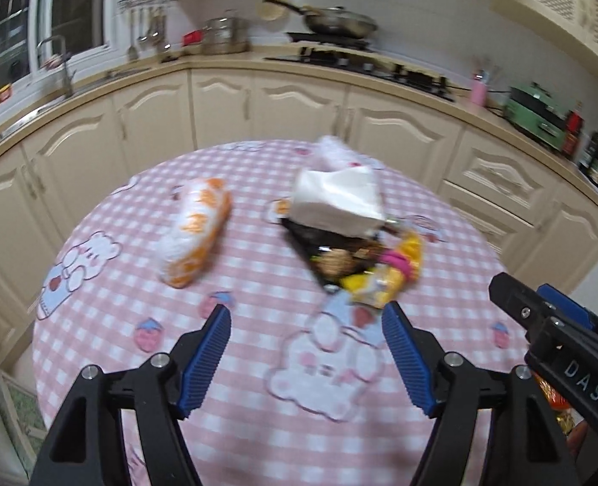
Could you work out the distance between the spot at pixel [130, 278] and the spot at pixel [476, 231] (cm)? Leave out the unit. 43.2
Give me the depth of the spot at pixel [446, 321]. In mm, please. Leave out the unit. 210
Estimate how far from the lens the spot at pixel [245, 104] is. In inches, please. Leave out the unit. 39.1
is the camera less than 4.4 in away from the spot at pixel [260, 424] no
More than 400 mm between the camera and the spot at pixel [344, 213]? no
